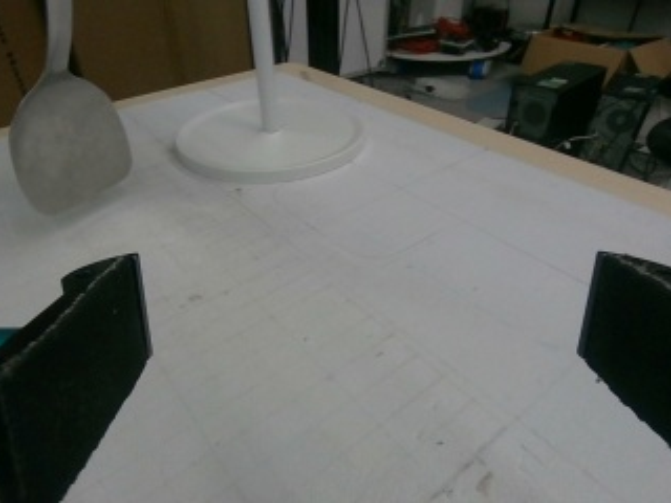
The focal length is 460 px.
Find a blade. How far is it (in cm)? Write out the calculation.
Position in the image: (68, 130)
Endpoints: (10, 124), (100, 88)
Size in the image = sqrt((100 - 10)^2 + (124 - 88)^2) = 97 px
True size ≈ 7.0 cm
Depth = focal length * true size / size in the image = 460 * 7.0 / 97 = 33.2 cm
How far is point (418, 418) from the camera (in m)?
0.226
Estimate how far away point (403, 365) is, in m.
0.252
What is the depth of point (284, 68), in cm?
80.3
